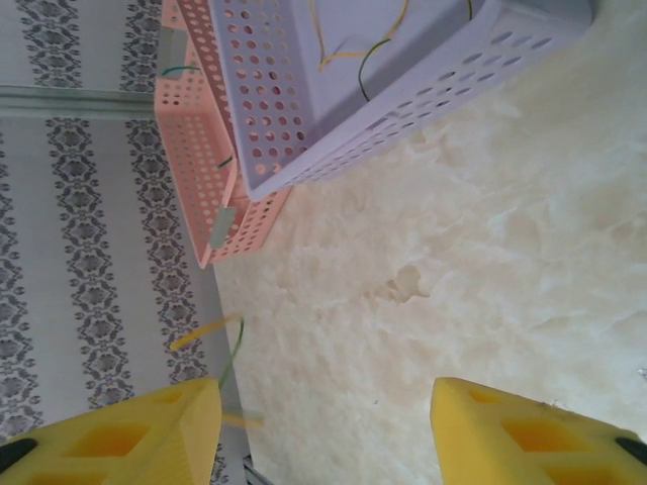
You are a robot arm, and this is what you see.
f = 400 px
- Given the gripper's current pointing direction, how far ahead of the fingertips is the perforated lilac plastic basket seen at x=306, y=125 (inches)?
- 12 inches
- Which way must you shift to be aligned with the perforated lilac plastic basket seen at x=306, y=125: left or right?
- left
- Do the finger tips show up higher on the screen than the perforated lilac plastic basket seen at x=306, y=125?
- no
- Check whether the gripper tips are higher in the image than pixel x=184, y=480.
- yes
